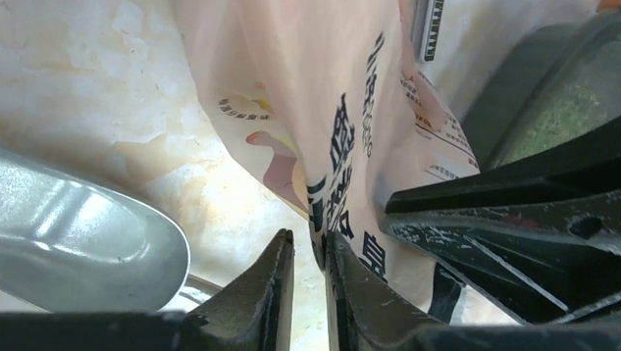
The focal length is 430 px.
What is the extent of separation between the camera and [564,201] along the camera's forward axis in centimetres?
14.4

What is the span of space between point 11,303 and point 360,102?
9.71 inches

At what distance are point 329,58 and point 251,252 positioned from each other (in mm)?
223

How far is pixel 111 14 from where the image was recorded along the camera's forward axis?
0.721 feet

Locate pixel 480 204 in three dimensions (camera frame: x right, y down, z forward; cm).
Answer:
(6.8, 1.2, 17.0)

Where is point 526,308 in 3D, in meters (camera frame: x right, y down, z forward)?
(0.090, 0.056, 0.175)

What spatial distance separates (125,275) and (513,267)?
0.22 metres

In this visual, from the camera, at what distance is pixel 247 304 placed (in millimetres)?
83

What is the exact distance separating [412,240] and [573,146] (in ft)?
0.23

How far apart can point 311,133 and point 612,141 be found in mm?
106

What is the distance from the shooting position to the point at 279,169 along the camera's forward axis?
0.20m

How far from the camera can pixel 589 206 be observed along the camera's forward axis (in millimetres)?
137

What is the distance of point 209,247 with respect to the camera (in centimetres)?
29.8

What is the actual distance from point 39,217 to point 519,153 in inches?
12.16

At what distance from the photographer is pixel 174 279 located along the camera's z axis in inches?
9.97

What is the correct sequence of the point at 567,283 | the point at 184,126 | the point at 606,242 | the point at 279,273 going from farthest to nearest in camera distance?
the point at 184,126 > the point at 567,283 > the point at 606,242 > the point at 279,273

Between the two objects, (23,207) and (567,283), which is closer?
(567,283)

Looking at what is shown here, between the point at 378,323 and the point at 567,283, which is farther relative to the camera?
the point at 567,283

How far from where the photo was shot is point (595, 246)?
13.3 cm

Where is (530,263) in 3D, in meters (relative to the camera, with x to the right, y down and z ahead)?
(0.086, 0.034, 0.164)

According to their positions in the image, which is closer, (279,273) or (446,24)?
(279,273)

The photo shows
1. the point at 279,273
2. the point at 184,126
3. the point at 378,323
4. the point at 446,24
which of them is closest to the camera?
the point at 378,323

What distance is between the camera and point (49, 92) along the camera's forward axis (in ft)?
0.72
